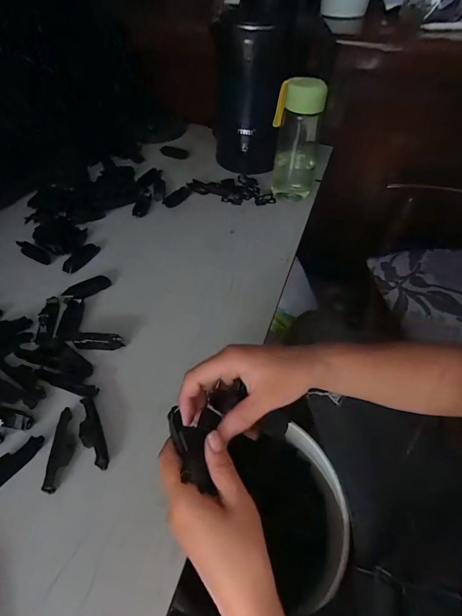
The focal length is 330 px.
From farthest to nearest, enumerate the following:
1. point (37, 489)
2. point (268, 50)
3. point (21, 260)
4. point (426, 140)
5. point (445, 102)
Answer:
point (426, 140) > point (445, 102) > point (268, 50) > point (21, 260) > point (37, 489)

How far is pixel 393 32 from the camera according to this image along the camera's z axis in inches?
25.74

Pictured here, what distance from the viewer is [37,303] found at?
46.4cm

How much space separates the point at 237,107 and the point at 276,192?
24.4 centimetres

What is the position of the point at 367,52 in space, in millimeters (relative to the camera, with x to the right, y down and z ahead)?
(262, -490, 632)

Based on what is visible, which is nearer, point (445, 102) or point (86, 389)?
point (86, 389)

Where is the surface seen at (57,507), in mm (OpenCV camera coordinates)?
(-163, 186, 308)

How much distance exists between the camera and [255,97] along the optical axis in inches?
27.33

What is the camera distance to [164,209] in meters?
0.620

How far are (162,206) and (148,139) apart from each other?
1.049ft

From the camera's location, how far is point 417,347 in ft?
1.094

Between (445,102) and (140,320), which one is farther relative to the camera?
(445,102)

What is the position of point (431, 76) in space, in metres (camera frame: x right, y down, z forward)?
(0.424, -0.488, 0.694)

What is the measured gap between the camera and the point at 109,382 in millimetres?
389

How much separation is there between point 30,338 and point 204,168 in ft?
1.685

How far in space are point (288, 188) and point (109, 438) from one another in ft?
1.795

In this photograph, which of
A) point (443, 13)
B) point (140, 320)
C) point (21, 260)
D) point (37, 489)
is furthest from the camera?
point (443, 13)

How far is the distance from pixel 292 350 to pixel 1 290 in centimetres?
43.8

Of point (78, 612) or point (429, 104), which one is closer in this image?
point (78, 612)

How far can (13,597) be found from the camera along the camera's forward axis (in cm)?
26.6

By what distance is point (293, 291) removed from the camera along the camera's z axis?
40.64 inches

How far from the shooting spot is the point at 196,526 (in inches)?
9.28

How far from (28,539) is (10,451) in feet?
0.284
